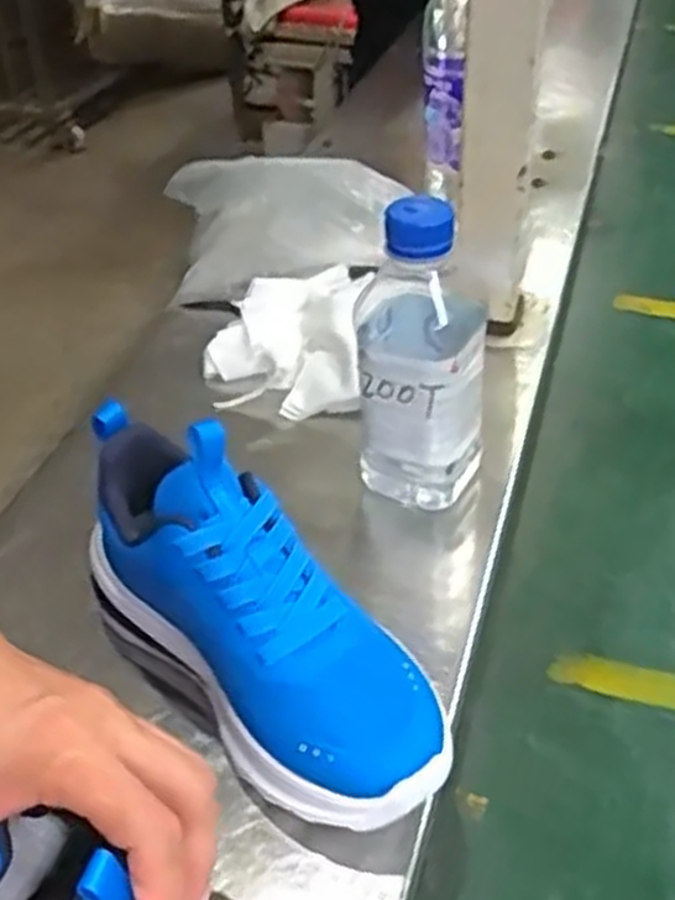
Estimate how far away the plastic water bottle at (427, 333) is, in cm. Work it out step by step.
Opposite edges: (421, 194), (421, 510)
Actual size ≈ 16.3 cm
Size in pixels = 510 - 194 = 316 px
Focal length ≈ 980 px
Depth = focal length · actual size / size in pixels = 980 · 16.3 / 316 = 50.6 cm
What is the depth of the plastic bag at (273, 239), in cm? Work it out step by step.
Opposite edges: (180, 202), (406, 186)
Actual size ≈ 15.8 cm
Size in pixels = √((406 - 180)² + (202 - 186)²) = 227 px
Depth = focal length · actual size / size in pixels = 980 · 15.8 / 227 = 68.2 cm
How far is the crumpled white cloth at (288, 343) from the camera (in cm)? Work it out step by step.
Opposite edges: (203, 352), (357, 352)
Actual size ≈ 10.0 cm
Size in pixels = 357 - 203 = 154 px
Depth = focal length · actual size / size in pixels = 980 · 10.0 / 154 = 63.6 cm
